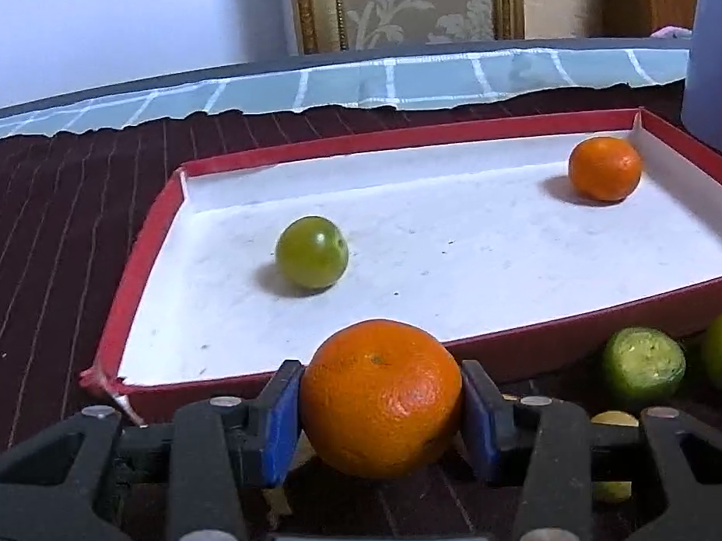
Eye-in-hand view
<question>Would turning the camera right reduce the error in centring the red-rimmed tray at column 474, row 241?</question>
<answer>Yes.</answer>
<question>If a cord tied at the lens exactly reached the green fruit at column 310, row 252, would it be too short for the orange at column 379, row 389?</question>
<answer>No.</answer>
<question>If I pad the canvas so the red-rimmed tray at column 474, row 241 ends up centred, which side needs the extra padding, right or left?</question>
<answer>Right.</answer>
<question>If the green fruit at column 310, row 252 and the orange at column 379, row 389 swapped places, would the green fruit at column 310, row 252 end up closer to the camera than it is now?</question>
<answer>Yes.</answer>
